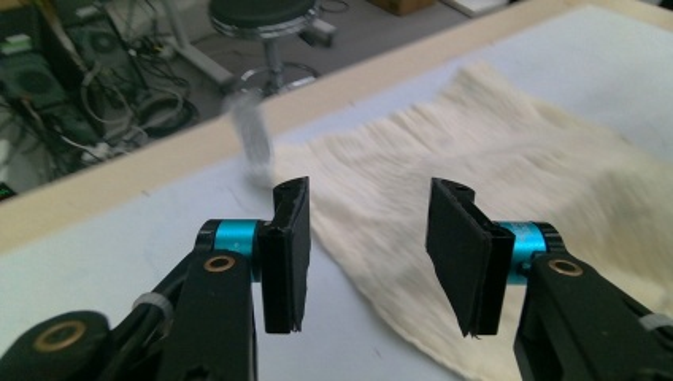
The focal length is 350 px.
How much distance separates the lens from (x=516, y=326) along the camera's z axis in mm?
200

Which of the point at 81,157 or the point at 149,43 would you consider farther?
the point at 149,43

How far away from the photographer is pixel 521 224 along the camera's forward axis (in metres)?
0.082

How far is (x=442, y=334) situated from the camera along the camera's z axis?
19.8 cm

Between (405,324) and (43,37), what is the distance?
4.713 feet

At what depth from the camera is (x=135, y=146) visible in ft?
4.049

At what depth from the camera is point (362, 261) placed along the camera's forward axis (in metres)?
0.229

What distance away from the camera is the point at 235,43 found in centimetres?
167.1

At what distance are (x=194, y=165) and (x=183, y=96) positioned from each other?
4.310 feet

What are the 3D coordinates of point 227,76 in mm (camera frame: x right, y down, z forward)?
(-456, -475, 1436)

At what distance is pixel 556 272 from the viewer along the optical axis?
2.63 inches

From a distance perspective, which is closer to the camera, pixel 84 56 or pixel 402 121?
pixel 402 121

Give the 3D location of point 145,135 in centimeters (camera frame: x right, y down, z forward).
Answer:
(-71.1, -20.4, 127.3)

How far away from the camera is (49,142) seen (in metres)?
1.204

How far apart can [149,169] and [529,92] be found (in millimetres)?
365

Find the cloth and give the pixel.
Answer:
[491, 173]

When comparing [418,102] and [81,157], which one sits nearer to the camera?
[418,102]

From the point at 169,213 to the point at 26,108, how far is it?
127.1 cm
